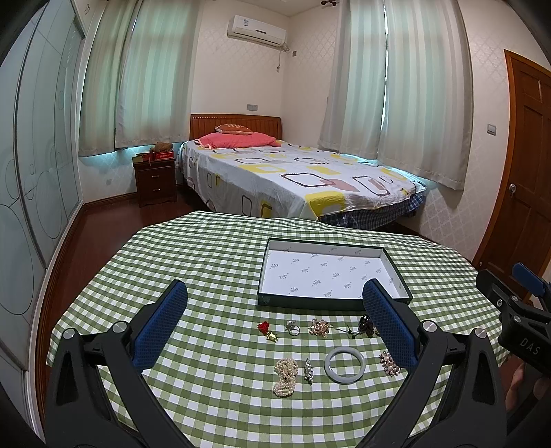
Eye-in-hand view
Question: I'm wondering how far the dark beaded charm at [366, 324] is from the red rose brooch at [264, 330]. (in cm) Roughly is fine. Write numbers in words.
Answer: nineteen centimetres

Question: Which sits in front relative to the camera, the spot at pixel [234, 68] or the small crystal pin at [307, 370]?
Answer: the small crystal pin at [307, 370]

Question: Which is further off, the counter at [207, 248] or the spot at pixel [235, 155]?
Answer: the spot at pixel [235, 155]

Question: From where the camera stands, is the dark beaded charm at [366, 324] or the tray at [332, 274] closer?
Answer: the dark beaded charm

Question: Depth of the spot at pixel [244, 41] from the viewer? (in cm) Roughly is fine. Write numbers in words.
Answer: two hundred thirteen centimetres

